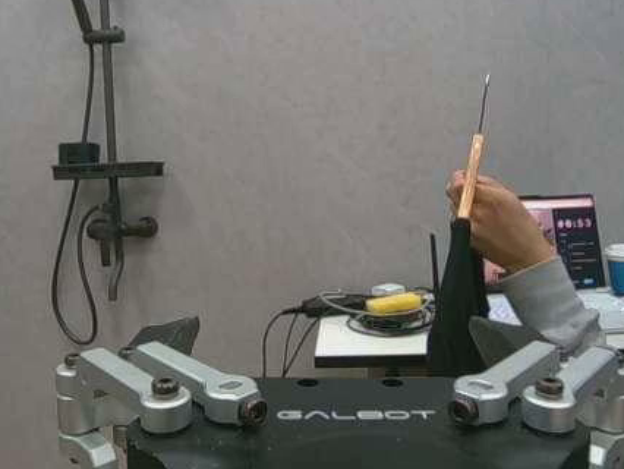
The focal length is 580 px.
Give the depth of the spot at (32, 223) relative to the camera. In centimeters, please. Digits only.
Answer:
164.7
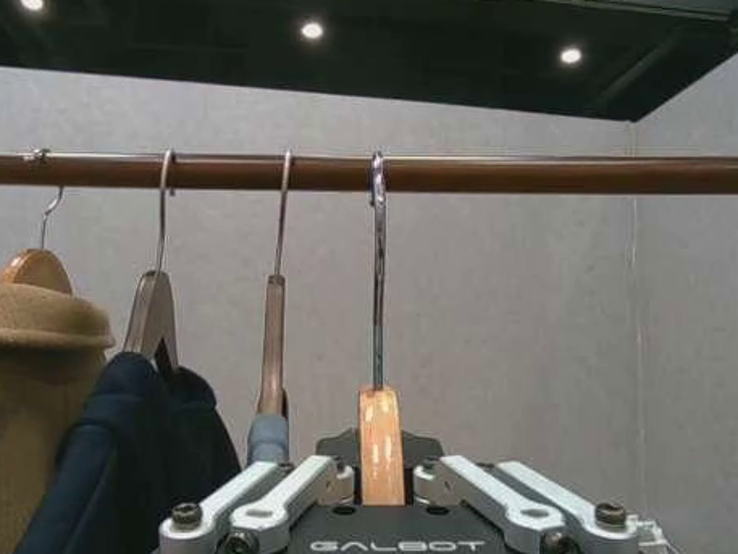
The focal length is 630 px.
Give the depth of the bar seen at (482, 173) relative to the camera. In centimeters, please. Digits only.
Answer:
40.7
